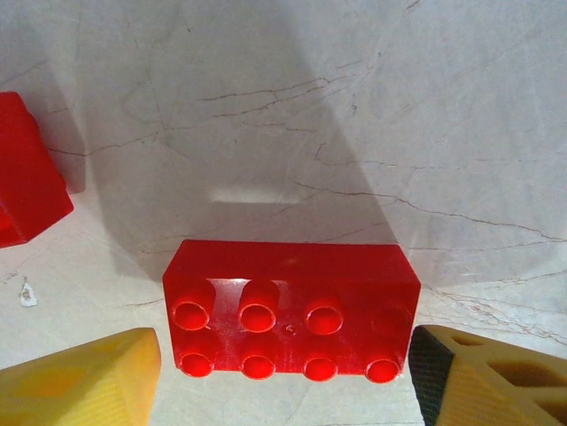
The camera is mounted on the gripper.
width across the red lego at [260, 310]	35 millimetres
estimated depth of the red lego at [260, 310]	85 millimetres
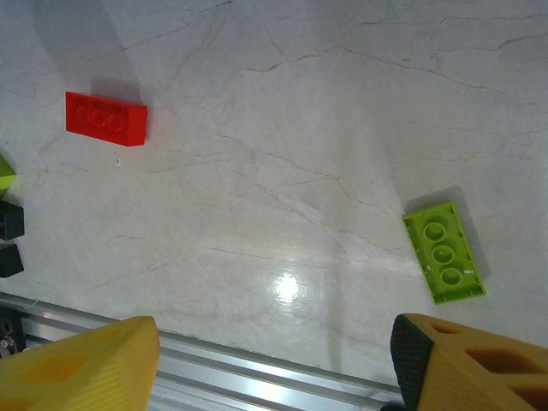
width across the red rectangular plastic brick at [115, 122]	31 millimetres
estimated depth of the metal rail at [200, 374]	325 millimetres
